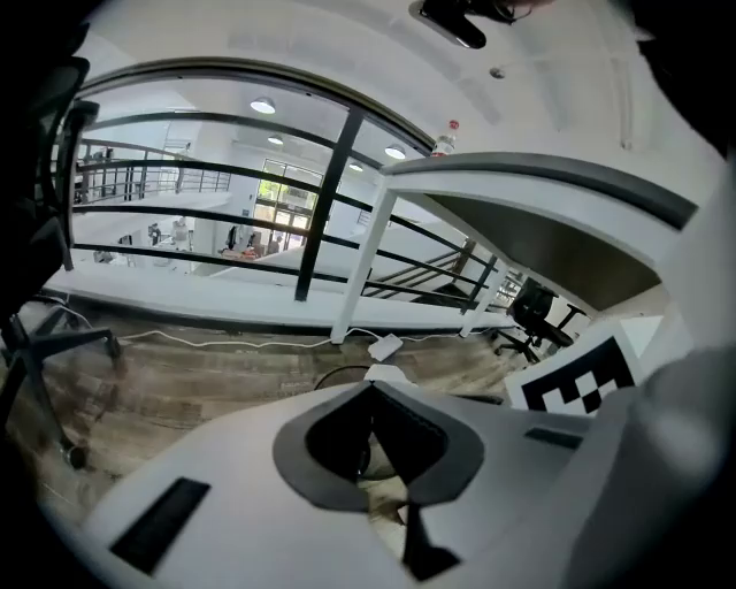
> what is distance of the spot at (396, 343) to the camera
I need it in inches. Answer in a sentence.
The spot at (396, 343) lies at roughly 36.9 inches from the camera.
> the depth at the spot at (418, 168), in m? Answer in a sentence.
The spot at (418, 168) has a depth from the camera of 0.367 meters.
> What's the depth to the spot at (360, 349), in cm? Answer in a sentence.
The spot at (360, 349) is at a depth of 82.2 centimeters.
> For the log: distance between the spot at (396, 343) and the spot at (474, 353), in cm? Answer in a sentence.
The real-world distance between the spot at (396, 343) and the spot at (474, 353) is approximately 72.2 centimeters.
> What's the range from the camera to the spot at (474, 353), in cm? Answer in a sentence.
Relative to the camera, the spot at (474, 353) sits at a depth of 117.2 centimeters.
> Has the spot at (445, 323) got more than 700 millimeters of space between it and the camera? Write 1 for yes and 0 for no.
1
